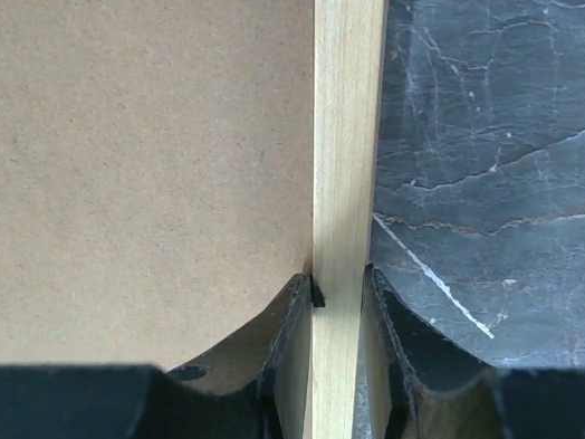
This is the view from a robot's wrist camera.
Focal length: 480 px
I want to know how far the spot at pixel (64,234) is from the spot at pixel (327,114). I need it in centimetres. Return JSON.
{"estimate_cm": 10.1}
What's the camera's distance to the spot at pixel (64,234)? I need it in centimetres. Return JSON.
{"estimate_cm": 17.1}
Guess how far the spot at pixel (74,117) is from the lens. I need it in centimetres. Return JSON.
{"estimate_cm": 14.9}
What is the distance between the camera and the spot at pixel (499,91)? I need it in centimetres. Return JSON.
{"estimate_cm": 11.8}
